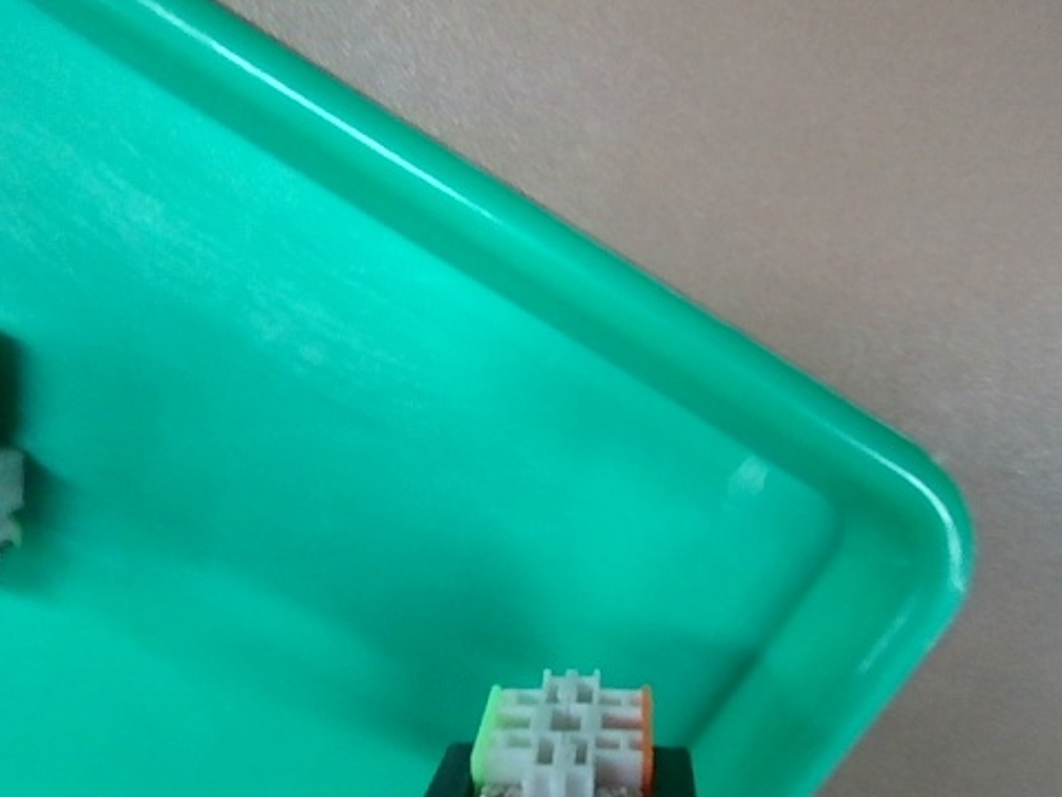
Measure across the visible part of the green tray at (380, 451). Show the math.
Physical size ≈ 21.2 cm
Edge pixels: (29, 483), (950, 483)
Apparent size = 950 - 29 = 921 px
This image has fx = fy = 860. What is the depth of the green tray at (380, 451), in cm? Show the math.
Depth = focal length · physical size / apparent size = 860 · 21.2 / 921 = 19.8 cm
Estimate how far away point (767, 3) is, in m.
0.169
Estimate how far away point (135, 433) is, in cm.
20.0
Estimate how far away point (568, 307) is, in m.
0.177
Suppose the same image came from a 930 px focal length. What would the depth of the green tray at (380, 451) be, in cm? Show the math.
Depth = focal length · physical size / apparent size = 930 · 21.2 / 921 = 21.4 cm
